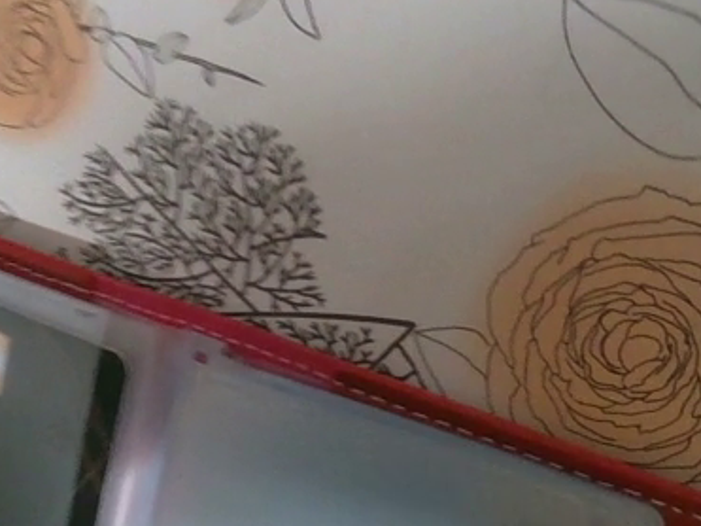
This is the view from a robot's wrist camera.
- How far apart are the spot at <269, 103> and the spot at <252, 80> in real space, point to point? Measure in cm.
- 0.4 cm
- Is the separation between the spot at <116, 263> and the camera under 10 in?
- yep
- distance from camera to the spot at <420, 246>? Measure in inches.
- 4.0 in
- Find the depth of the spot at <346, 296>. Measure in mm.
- 106 mm
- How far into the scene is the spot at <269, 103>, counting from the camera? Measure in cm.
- 10.7 cm
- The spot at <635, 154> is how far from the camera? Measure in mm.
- 94 mm
